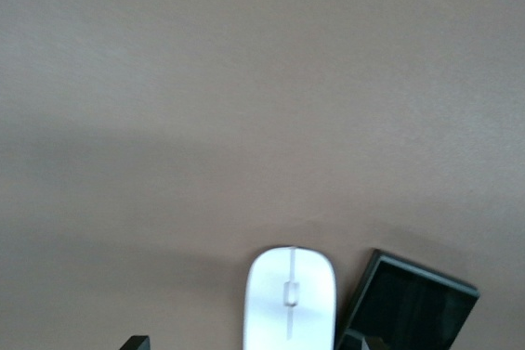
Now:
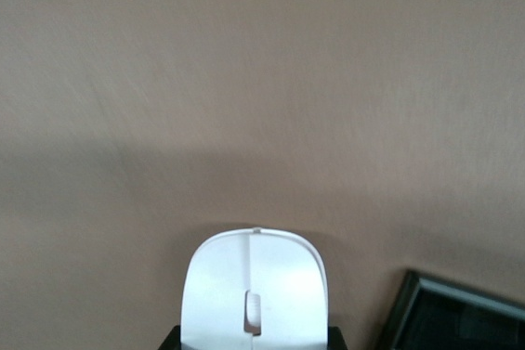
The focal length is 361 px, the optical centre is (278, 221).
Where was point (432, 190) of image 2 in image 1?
[393, 198]
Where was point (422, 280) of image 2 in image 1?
[382, 256]
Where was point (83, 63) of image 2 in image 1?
[164, 98]
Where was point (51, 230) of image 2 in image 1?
[132, 210]
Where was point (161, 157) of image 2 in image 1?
[213, 165]
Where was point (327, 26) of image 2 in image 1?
[331, 85]
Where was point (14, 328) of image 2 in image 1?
[100, 276]
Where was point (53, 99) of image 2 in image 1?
[141, 121]
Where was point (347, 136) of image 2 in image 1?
[339, 159]
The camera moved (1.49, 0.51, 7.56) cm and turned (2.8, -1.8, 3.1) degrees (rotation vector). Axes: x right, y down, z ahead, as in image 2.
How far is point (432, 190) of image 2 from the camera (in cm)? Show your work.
Same point in image 1: (393, 198)
Lens distortion: small
Without the rotation = (393, 198) rotated by (-2.8, 1.8, -3.1) degrees = (404, 209)
Shift in x = 404 - 432 = -28 px
Pixels from centre = 404 - 278 = 126 px
Depth = (focal length × move right - pixels from centre × move ahead) / shift = (361 × 1.49 - 126 × 7.56) / (-28) = (537.89 - 952.56) / (-28) = -414.67 / (-28) = 14.8 cm
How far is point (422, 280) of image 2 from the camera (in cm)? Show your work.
Same point in image 1: (382, 256)
Lens distortion: small
Without the rotation = (382, 256) rotated by (-2.8, 1.8, -3.1) degrees = (397, 268)
Shift in x = 397 - 422 = -25 px
Pixels from centre = 397 - 278 = 119 px
Depth = (focal length × move right - pixels from centre × move ahead) / shift = (361 × 1.49 - 119 × 7.56) / (-25) = (537.89 - 899.64) / (-25) = -361.75 / (-25) = 14.5 cm
